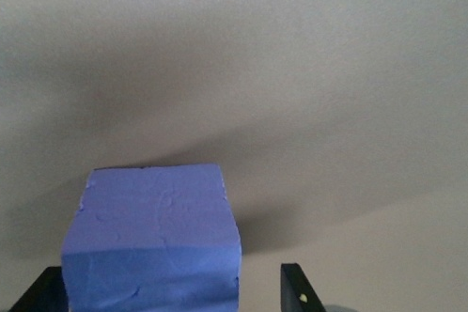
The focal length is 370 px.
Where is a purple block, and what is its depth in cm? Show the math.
Location: (151, 245)
Edge pixels: (62, 262), (240, 262)
Apparent span = 240 - 62 = 178 px
True span ≈ 5.5 cm
Distance = focal length · true span / apparent span = 370 · 5.5 / 178 = 11.4 cm
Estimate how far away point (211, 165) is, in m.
0.162
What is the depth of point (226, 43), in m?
0.144
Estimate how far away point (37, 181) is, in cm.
16.1
